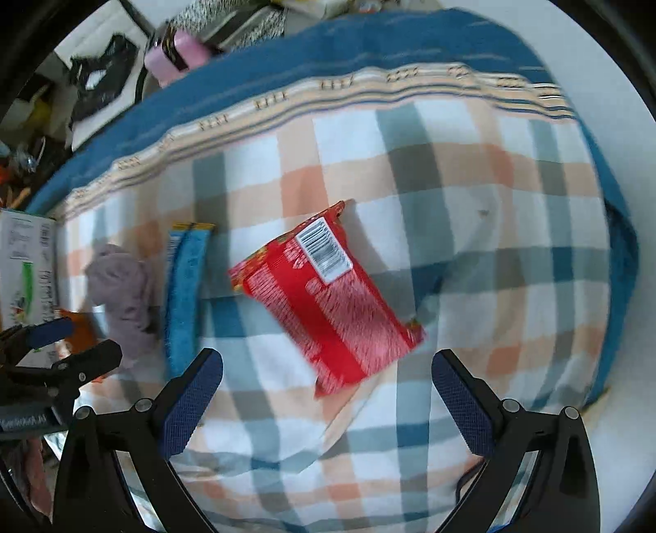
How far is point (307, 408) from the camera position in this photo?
0.167 metres

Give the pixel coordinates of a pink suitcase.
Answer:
[180, 58]

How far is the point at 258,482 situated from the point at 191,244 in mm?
226

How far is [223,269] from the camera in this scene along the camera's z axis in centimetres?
16.6

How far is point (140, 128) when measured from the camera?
17.4 cm

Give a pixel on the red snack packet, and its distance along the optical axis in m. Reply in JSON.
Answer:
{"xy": [328, 295], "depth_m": 0.134}

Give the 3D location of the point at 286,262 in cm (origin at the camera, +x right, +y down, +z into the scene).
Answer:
(-2.1, -0.8, 13.3)

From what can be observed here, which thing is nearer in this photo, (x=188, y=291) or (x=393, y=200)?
(x=393, y=200)

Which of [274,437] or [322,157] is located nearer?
[322,157]

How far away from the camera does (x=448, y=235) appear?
0.454ft

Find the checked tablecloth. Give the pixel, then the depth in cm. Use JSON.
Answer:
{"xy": [492, 246], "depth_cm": 14.1}

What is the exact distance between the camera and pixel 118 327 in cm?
14.0

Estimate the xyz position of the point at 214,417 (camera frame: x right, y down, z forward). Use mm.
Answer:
(-94, 118, 174)

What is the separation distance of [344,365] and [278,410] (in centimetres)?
7.1

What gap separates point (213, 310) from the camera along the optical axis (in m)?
0.168

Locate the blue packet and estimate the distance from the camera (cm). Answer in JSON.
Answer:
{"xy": [184, 295], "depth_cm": 16.3}

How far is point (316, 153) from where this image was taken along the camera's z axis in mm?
149

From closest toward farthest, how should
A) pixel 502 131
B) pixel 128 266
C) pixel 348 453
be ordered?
1. pixel 502 131
2. pixel 128 266
3. pixel 348 453

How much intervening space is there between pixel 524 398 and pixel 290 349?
0.704 ft

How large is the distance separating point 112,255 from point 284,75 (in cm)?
19.6

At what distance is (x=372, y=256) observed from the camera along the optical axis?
0.144 metres
